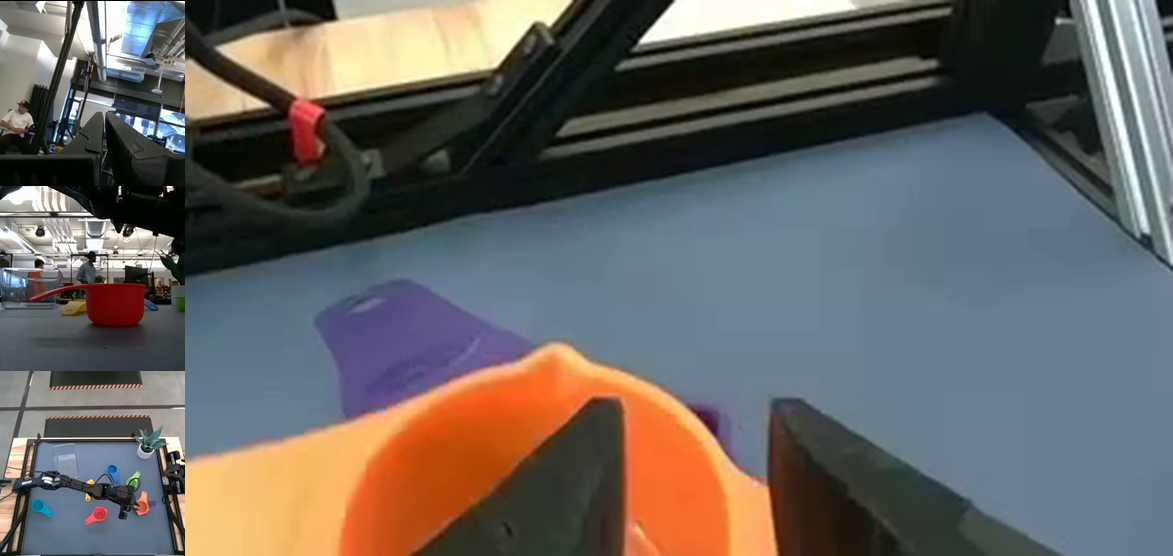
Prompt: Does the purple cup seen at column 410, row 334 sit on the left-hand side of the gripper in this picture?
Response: yes

